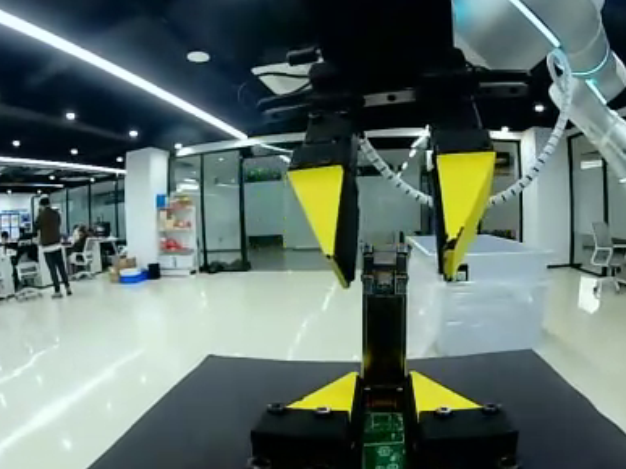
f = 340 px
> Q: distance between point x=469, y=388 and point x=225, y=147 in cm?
607.2 cm
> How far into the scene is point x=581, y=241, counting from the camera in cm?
Roughly 427.5 cm.
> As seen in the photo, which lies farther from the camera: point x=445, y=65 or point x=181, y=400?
Point x=181, y=400 sits farther back.
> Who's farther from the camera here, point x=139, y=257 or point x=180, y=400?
Point x=139, y=257, by depth.
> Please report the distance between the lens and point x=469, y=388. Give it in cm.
47.1 cm from the camera.
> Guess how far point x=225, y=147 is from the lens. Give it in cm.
It's about 595.4 cm away.
